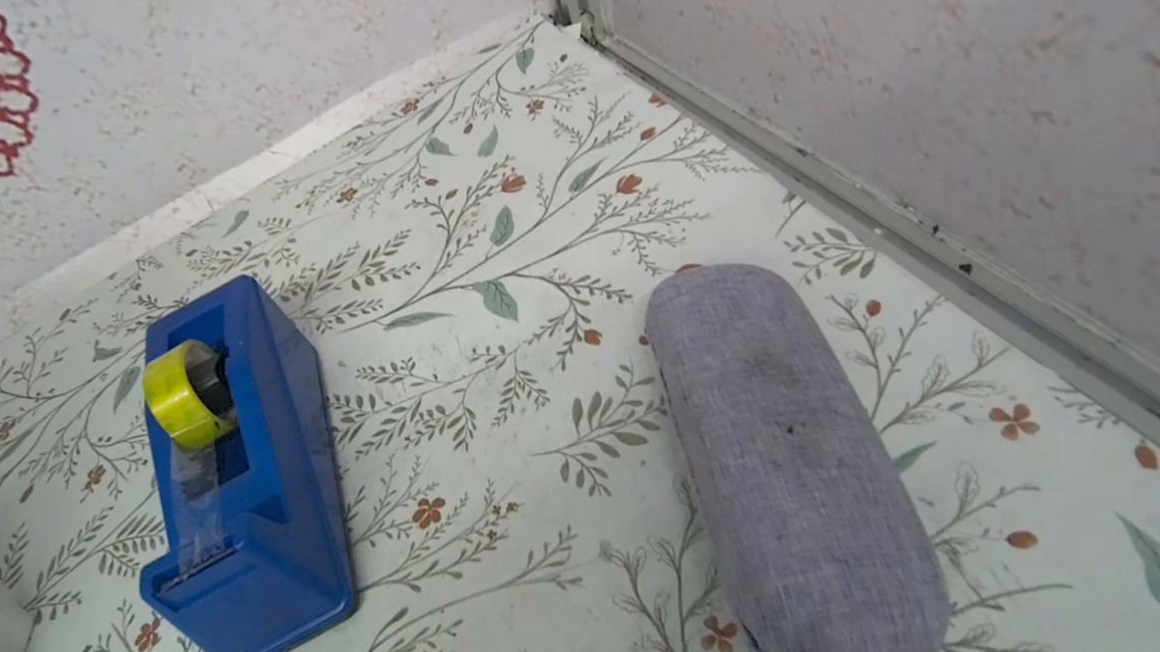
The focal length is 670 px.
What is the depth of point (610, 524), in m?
0.265
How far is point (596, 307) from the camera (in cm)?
33.5
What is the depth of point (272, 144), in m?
0.553
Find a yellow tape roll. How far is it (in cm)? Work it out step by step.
Pixel: (187, 420)
Endpoints: (171, 349), (199, 448)
Span in the image = sqrt((199 - 171)**2 + (448 - 349)**2) = 103 px
Actual span ~ 4.1 cm
Distance = focal length * actual span / span in the image = 670 * 4.1 / 103 = 26.7 cm
